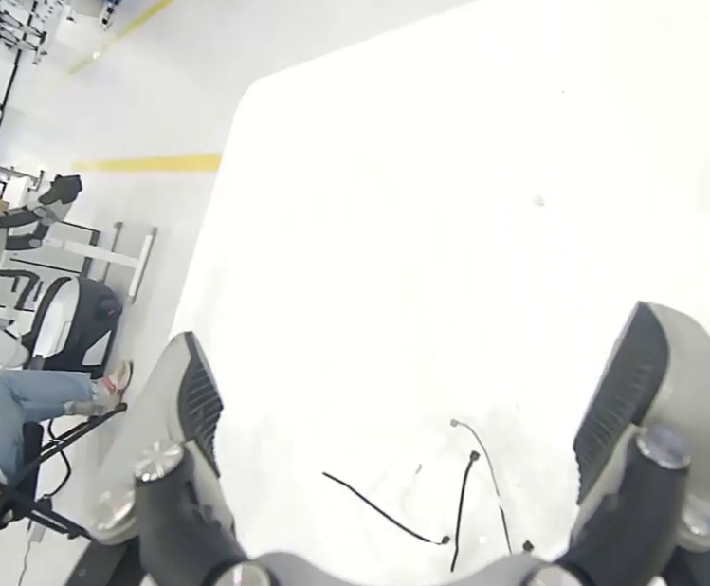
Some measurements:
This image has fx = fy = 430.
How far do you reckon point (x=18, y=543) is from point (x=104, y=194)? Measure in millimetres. approx 2652 mm
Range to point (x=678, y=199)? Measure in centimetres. 21.3 cm, roughly.
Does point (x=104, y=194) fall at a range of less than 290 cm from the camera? No
